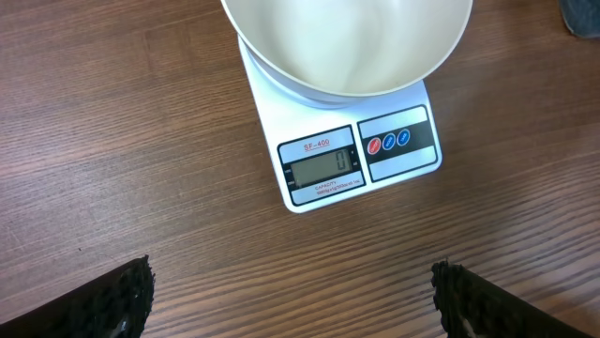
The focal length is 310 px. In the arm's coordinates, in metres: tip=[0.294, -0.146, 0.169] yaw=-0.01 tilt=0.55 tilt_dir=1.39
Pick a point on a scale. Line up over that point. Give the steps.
Scale: pixel (347, 150)
Where the gripper would land: (277, 224)
Offset right in the image ≈ 0.058 m
Offset up in the image ≈ 0.066 m
Image right, in the arm's axes = (cos(yaw), sin(yaw)) = (cos(-0.01), sin(-0.01)) = (1.000, -0.010)
Image up, in the arm's axes = (-sin(yaw), cos(yaw)) = (0.010, 1.000)
Move = offset right × image right + offset up × image up = 0.058 × (1.000, -0.010) + 0.066 × (0.010, 1.000) = (0.059, 0.065) m
Target = tip + move = (0.294, -0.146) + (0.059, 0.065) = (0.353, -0.081) m
Distance to move = √(0.059² + 0.065²) = 0.088 m
Lined up to begin with (within 0.02 m)? 0.088 ≥ 0.02, so no
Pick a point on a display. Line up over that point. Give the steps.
Display: pixel (325, 165)
Where the gripper would land: (277, 224)
Offset right in the image ≈ 0.039 m
Offset up in the image ≈ 0.051 m
Image right, in the arm's axes = (cos(yaw), sin(yaw)) = (cos(-0.01), sin(-0.01)) = (1.000, -0.010)
Image up, in the arm's axes = (-sin(yaw), cos(yaw)) = (0.010, 1.000)
Move = offset right × image right + offset up × image up = 0.039 × (1.000, -0.010) + 0.051 × (0.010, 1.000) = (0.040, 0.051) m
Target = tip + move = (0.294, -0.146) + (0.040, 0.051) = (0.334, -0.095) m
Distance to move = √(0.040² + 0.051²) = 0.065 m
Lined up to begin with (within 0.02 m)? 0.065 ≥ 0.02, so no
